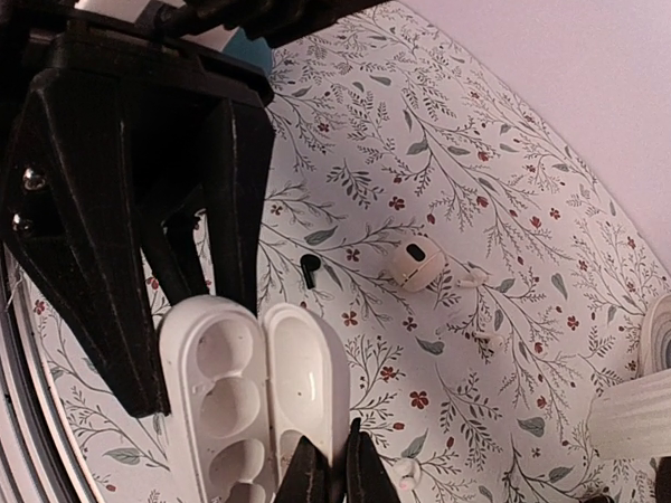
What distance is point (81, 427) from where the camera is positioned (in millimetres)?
248

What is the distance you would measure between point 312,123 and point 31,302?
36.4cm

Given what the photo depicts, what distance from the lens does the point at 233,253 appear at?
0.335 feet

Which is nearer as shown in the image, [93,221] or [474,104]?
[93,221]

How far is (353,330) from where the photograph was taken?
32.5 centimetres

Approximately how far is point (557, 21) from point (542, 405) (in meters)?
0.49

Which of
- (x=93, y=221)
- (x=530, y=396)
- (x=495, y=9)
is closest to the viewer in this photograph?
(x=93, y=221)

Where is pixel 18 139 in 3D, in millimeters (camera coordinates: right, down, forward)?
(-73, -26, 64)

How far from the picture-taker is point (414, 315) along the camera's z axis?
33.7 centimetres

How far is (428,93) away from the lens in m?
0.49

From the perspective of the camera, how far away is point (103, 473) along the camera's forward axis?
23.5 centimetres

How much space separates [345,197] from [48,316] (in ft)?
1.05

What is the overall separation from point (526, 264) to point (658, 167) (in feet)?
0.86

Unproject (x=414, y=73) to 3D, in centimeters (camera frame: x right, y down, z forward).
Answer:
(11.6, -26.0, 50.9)

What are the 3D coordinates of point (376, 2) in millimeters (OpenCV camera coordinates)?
(10, -59, 77)

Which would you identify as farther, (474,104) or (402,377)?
(474,104)

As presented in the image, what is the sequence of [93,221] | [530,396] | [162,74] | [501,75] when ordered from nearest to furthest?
[93,221], [162,74], [530,396], [501,75]

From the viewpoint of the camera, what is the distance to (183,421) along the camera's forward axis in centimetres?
7.4

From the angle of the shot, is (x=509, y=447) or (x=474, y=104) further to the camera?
(x=474, y=104)

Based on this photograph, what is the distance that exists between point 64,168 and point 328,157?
0.36 meters

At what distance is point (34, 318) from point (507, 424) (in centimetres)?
45.5

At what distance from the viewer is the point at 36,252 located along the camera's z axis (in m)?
0.09

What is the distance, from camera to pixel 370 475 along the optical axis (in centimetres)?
7.0
